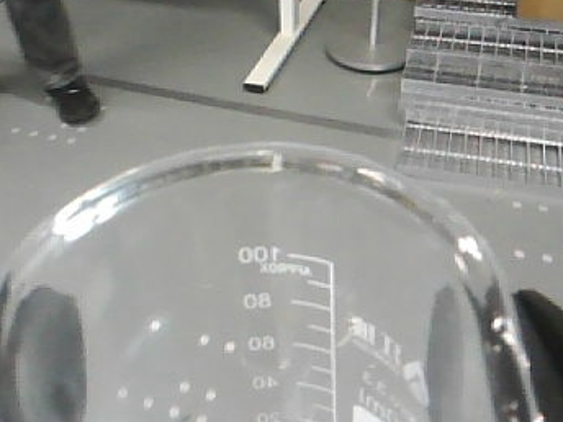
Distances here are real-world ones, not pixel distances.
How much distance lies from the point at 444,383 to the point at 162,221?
50 millimetres

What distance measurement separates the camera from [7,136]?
6.685 feet

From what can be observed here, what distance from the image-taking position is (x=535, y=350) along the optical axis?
108mm

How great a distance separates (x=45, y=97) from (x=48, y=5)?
331mm

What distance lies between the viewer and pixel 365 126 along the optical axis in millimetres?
2054

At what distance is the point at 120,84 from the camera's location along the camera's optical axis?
2.227m

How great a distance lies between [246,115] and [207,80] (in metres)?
0.206

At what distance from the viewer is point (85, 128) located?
2.059 meters

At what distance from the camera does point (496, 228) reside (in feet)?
5.752

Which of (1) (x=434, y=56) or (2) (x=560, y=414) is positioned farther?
(1) (x=434, y=56)

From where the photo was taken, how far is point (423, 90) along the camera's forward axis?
1964 mm

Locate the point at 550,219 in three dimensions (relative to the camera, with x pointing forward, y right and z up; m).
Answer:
(1.770, 0.577, -0.017)

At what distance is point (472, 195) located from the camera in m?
1.838

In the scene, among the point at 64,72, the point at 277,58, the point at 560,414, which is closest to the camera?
the point at 560,414

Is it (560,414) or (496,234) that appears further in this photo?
(496,234)

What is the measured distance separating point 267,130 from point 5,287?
6.374 ft

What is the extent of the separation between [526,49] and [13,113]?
133.4 centimetres

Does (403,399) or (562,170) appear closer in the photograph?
(403,399)

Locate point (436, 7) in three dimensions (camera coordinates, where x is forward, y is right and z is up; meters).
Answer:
(2.118, 0.410, 0.541)

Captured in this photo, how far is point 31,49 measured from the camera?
1979 millimetres

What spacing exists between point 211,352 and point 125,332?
15 mm

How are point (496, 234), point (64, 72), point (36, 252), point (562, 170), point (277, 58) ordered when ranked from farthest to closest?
point (277, 58) > point (64, 72) > point (562, 170) > point (496, 234) > point (36, 252)

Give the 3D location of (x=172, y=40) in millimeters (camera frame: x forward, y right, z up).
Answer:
(2425, -333, 523)
